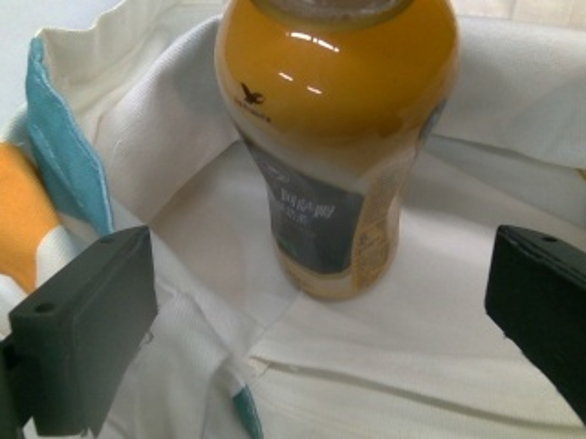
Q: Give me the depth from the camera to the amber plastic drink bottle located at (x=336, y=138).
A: 88 mm.
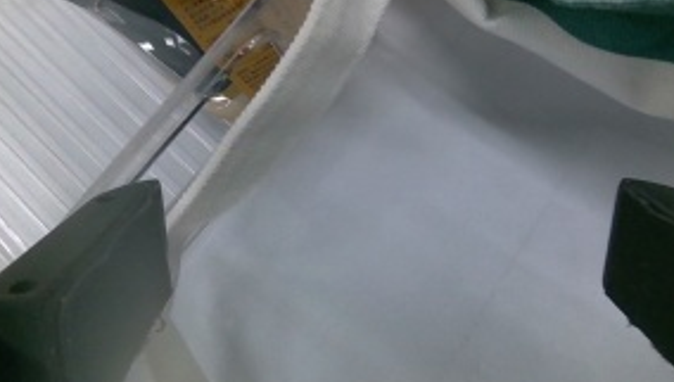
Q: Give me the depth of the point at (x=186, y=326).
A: 182 mm.
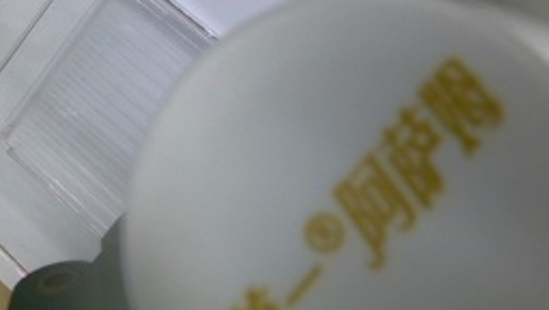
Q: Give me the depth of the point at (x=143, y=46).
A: 329 mm.
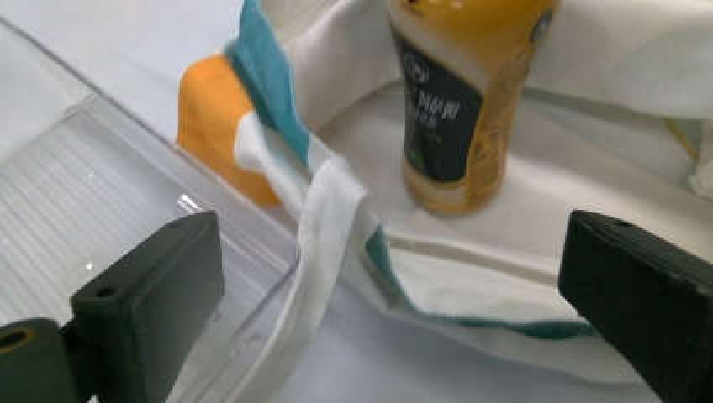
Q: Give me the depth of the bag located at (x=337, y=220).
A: 136 mm.
